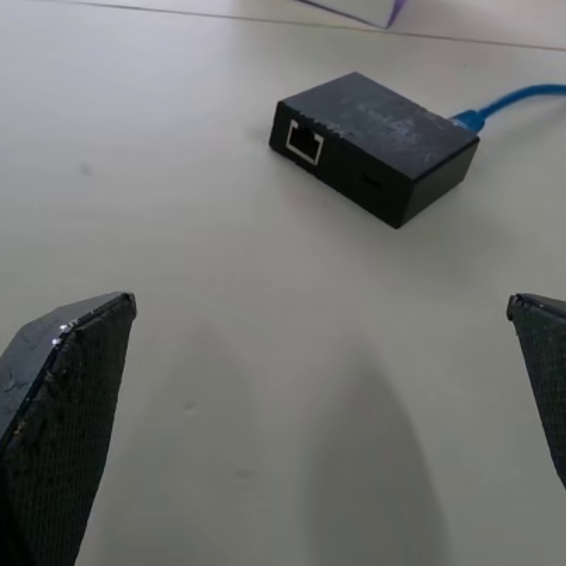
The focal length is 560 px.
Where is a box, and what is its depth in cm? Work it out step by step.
Location: (379, 145)
Opposite edges: (281, 100), (450, 189)
Span in pixels = sqrt((450 - 281)^2 + (189 - 100)^2) = 191 px
Real span ≈ 6.2 cm
Distance from the camera = focal length * real span / span in pixels = 560 * 6.2 / 191 = 18.2 cm
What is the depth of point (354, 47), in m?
0.261
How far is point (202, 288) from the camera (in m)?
0.132
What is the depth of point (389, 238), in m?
0.161
